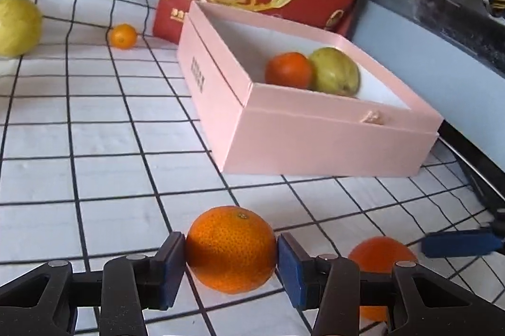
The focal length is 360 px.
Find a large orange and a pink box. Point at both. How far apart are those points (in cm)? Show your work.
Large orange: at (231, 250), depth ≈ 13.3 cm
Pink box: at (260, 128), depth ≈ 22.5 cm
Difference in the image plane ≈ 5.7 cm
Depth difference = 22.5 - 13.3 = 9.2 cm
Distance = sqrt(difference in the image plane^2 + depth difference^2) = sqrt(5.7^2 + 9.2^2) = 10.8 cm
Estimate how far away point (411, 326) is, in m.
0.061
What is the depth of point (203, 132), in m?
0.278
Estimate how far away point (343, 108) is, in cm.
23.6
